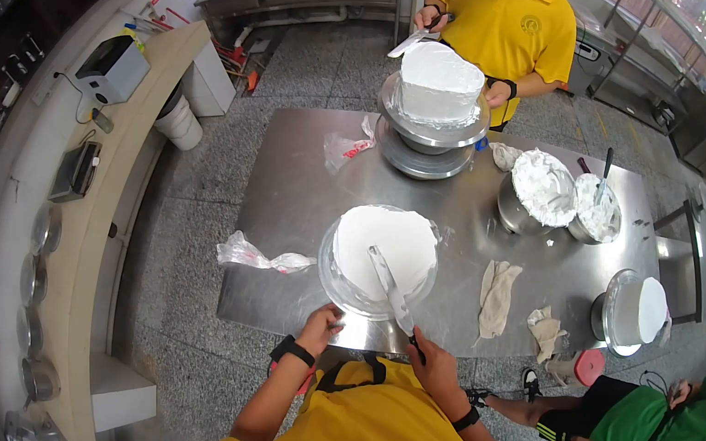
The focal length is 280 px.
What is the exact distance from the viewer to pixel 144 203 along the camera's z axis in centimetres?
169.3

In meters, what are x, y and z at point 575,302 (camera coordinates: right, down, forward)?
(0.728, 0.273, 0.685)

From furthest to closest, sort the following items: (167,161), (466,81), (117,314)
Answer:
(167,161) → (117,314) → (466,81)

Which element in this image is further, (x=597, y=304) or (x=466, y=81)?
(x=597, y=304)

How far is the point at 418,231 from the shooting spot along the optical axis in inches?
23.20

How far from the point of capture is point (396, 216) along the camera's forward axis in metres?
0.603

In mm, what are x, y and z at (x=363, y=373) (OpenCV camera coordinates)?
(22, 337, 559)

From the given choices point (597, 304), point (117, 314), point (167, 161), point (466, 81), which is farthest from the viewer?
point (167, 161)

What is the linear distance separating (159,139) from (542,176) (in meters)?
2.289

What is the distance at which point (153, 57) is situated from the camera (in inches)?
46.69

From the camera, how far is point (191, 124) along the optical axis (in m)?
1.730

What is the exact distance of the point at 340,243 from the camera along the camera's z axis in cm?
59.1

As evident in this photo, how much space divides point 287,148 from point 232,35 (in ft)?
6.955

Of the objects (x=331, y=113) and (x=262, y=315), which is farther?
(x=331, y=113)

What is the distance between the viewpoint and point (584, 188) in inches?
27.27

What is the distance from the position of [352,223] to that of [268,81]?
6.413 feet

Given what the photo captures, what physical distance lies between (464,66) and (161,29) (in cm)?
206.2

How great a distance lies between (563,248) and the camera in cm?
78.8

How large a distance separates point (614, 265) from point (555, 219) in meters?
0.529

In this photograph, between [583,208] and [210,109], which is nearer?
[583,208]

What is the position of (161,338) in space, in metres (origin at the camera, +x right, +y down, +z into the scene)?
(-1.230, 0.757, 1.384)

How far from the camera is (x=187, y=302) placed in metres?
1.482

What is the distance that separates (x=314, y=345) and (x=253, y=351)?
108.7 cm
